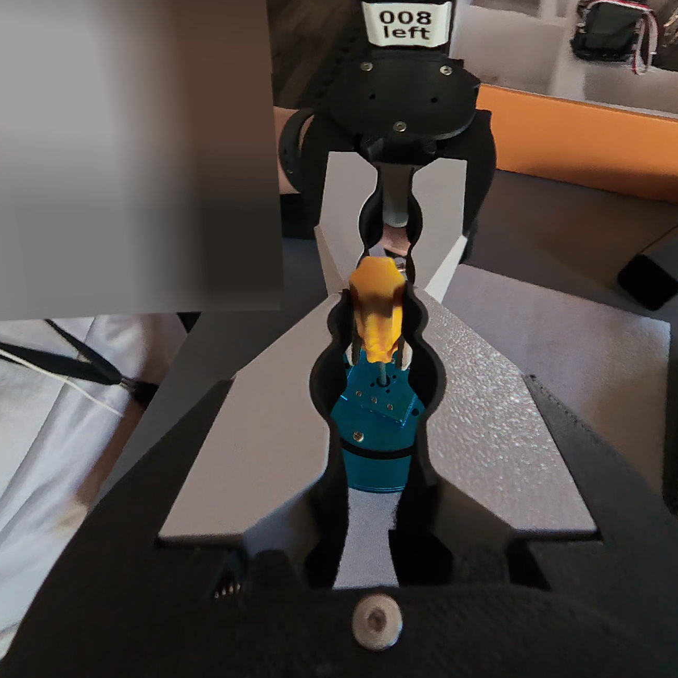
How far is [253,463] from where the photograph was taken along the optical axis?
7.8 centimetres

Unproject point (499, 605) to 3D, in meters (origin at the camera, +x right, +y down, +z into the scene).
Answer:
(0.020, 0.033, 0.050)

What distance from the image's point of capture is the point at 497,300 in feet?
1.145

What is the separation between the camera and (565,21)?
0.402m

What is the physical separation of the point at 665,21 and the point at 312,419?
1.921 ft

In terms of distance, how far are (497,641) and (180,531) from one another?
0.047m

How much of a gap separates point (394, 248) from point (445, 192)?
2.79 inches

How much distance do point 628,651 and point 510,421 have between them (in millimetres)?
40

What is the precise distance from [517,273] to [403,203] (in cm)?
18.8

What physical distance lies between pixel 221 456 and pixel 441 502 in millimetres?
40

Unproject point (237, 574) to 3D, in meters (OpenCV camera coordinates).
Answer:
(-0.015, 0.035, 0.066)

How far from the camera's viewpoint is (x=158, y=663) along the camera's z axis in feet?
0.165

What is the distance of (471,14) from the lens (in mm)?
424

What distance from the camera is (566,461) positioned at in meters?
0.071

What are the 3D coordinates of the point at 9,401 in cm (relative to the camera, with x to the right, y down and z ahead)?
(-20.3, 3.8, 28.9)

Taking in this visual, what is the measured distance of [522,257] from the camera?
0.368m

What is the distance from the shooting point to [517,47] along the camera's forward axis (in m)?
0.429

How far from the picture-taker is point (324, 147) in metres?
0.203
